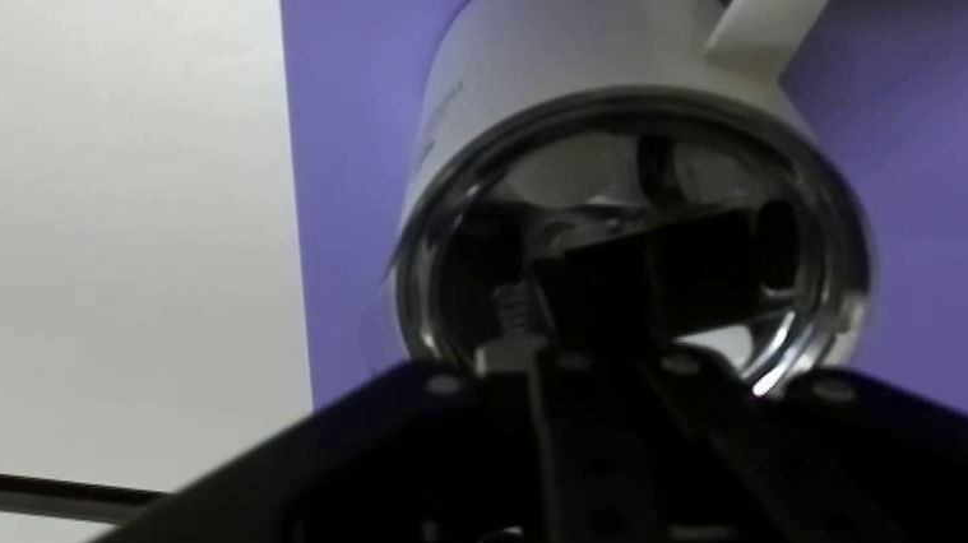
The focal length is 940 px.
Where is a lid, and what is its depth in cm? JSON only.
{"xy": [642, 224], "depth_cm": 16.9}
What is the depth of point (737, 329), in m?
0.179
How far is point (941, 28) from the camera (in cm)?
23.4
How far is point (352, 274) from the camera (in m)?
0.288
